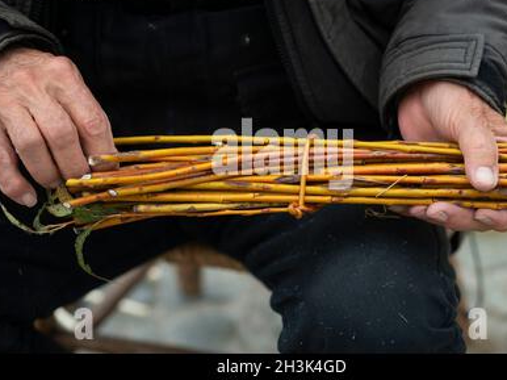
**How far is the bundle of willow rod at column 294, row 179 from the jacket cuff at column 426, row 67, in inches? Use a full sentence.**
The direct distance between the bundle of willow rod at column 294, row 179 and the jacket cuff at column 426, row 67 works out to 8.2 inches.

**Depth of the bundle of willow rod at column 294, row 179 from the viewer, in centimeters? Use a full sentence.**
From the lens, the bundle of willow rod at column 294, row 179 is about 111.9 centimeters away.

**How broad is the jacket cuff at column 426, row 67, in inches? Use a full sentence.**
Measured across, the jacket cuff at column 426, row 67 comes to 5.1 inches.

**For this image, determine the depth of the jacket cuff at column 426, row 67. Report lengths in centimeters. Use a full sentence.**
The jacket cuff at column 426, row 67 appears at a camera distance of 121.1 centimeters.

